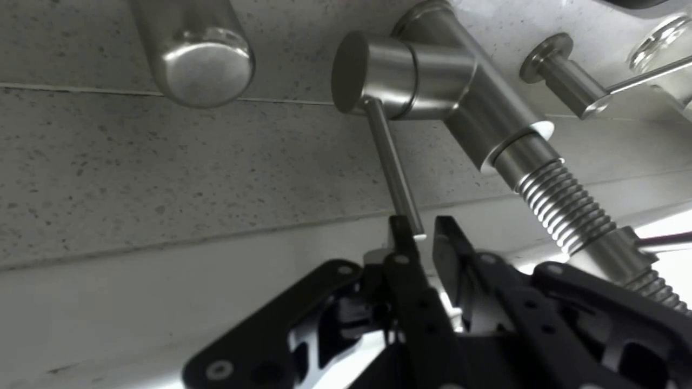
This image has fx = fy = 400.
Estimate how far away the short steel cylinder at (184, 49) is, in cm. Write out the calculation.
Actual span ≈ 3.9 cm
Edges: (147, 61), (243, 30)
Span in pixels = √((243 − 147)² + (61 − 30)²) = 101 px
Depth = focal length × actual span / span in pixels = 400 × 3.9 / 101 = 15.4 cm
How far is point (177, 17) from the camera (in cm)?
15.5
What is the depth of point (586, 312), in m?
0.11
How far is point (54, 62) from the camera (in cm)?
19.7
